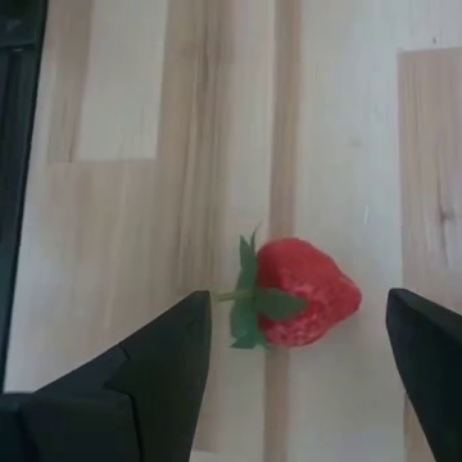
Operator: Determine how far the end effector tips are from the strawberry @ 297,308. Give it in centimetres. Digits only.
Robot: 0.2
